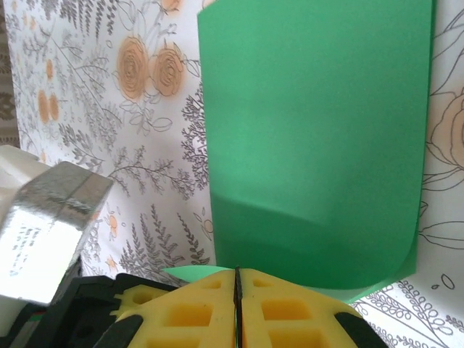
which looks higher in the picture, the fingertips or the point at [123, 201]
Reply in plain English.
In the picture, the point at [123, 201] appears higher than the fingertips.
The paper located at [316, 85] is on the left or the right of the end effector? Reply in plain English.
It's right for the paper located at [316, 85].
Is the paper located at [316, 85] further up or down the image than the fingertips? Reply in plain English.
The paper located at [316, 85] is further up in the image.
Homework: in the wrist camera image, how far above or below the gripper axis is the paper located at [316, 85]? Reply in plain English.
I'd say 5.7 cm up.
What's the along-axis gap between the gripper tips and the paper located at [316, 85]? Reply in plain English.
3.7 cm ahead.
